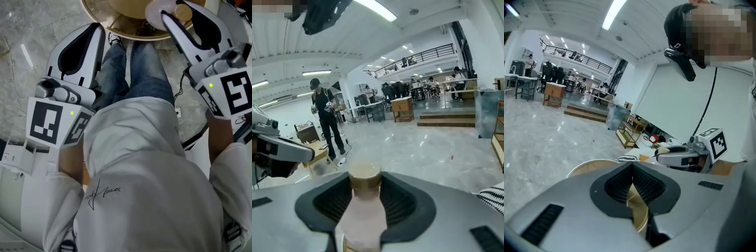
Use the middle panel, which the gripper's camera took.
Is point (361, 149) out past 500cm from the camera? No.
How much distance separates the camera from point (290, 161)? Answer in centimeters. Around 12cm.
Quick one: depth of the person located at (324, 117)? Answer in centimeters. Around 167cm.
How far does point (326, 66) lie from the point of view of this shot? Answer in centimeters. Around 318cm.
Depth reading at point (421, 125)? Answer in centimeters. Around 243cm.
